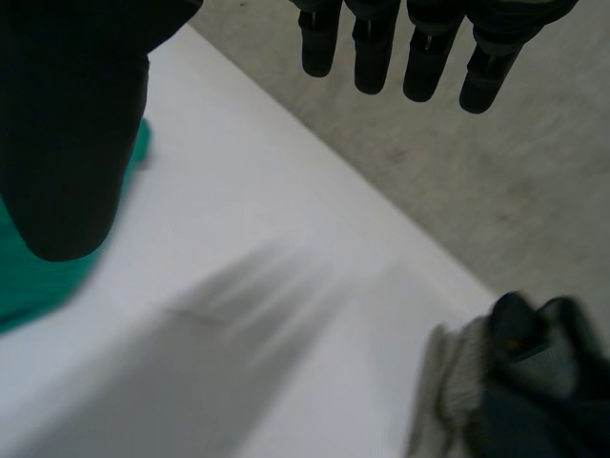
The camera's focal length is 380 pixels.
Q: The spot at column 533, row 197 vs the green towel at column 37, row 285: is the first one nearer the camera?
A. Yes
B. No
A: B. No
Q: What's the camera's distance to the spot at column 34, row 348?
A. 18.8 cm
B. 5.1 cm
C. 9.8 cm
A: A. 18.8 cm
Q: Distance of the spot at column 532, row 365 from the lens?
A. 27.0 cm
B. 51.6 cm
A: A. 27.0 cm
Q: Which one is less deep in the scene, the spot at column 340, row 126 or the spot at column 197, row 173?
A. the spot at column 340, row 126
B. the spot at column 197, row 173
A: B. the spot at column 197, row 173
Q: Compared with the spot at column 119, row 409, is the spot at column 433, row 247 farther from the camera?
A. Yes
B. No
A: A. Yes
